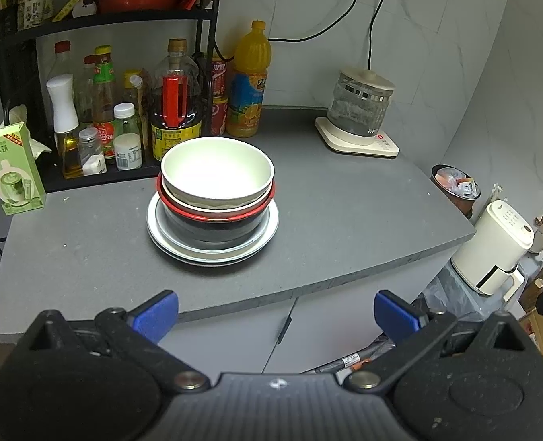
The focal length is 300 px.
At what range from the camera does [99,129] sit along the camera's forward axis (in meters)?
0.485

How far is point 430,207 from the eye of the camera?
0.644 m

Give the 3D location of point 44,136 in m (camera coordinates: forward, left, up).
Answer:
(0.535, 0.535, 0.196)

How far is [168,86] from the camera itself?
445 millimetres

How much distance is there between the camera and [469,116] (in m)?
1.048

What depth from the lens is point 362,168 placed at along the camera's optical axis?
2.293 feet

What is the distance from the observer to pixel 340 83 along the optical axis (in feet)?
2.189

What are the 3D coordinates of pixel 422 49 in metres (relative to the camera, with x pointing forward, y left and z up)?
(0.772, -0.493, 0.563)

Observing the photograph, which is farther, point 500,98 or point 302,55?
point 500,98

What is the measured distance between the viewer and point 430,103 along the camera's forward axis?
0.966 m

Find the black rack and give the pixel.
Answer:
(11, 54)

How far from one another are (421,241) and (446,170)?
700 millimetres

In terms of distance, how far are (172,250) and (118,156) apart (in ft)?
0.829

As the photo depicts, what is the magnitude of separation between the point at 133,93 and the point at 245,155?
0.253 metres

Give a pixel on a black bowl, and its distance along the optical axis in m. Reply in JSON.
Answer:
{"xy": [208, 230], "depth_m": 0.370}

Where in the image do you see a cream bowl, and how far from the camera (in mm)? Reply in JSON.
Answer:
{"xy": [216, 172], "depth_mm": 440}

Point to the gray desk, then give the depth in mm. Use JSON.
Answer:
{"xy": [341, 210], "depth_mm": 571}

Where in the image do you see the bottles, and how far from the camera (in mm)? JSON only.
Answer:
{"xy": [120, 114], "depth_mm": 456}

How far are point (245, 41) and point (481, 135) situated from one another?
105.8 centimetres

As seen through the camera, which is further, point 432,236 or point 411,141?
point 411,141

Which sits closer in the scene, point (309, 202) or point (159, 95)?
point (159, 95)

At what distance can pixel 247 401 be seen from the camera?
0.052 meters
